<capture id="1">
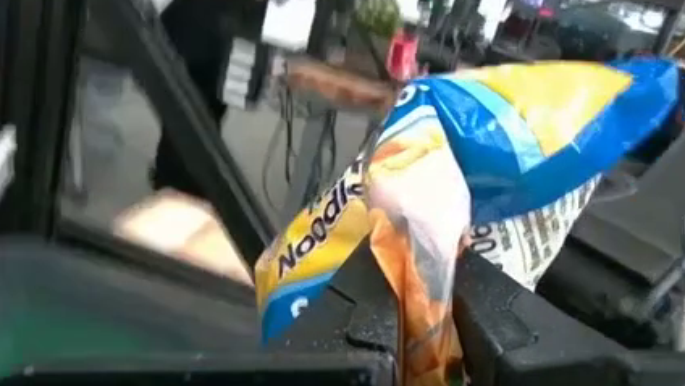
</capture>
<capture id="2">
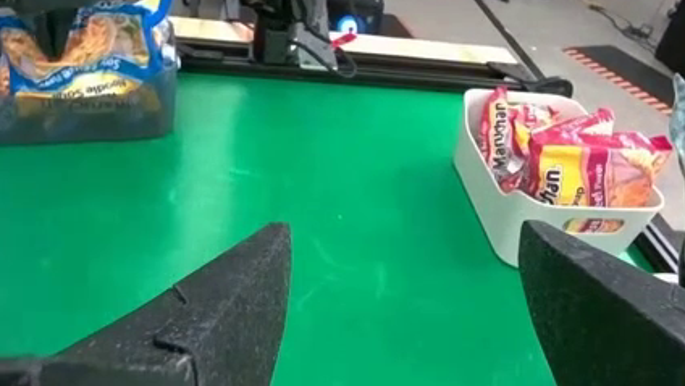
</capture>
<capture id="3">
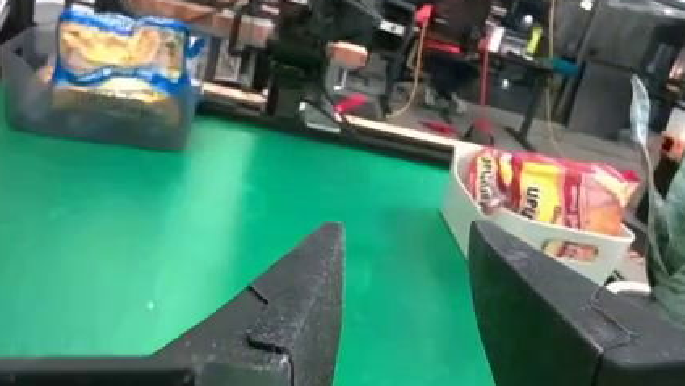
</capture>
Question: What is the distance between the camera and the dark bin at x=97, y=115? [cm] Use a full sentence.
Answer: The range from the camera to the dark bin at x=97, y=115 is 54.9 cm.

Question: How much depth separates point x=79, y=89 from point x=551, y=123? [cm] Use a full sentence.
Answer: Subtracting the depth of point x=79, y=89 from that of point x=551, y=123 gives 472.6 cm.

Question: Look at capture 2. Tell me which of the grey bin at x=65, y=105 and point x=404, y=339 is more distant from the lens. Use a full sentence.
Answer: For the grey bin at x=65, y=105 versus point x=404, y=339, the deeper object is the grey bin at x=65, y=105.

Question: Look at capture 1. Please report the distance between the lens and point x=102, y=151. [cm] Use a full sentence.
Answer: From the lens, point x=102, y=151 is about 240.4 cm away.

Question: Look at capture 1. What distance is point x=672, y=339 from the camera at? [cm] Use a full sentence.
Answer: Along the camera's viewing axis, point x=672, y=339 is 27.0 cm out.

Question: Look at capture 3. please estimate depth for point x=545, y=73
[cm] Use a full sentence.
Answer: In camera coordinates, point x=545, y=73 has a depth of 483.1 cm.

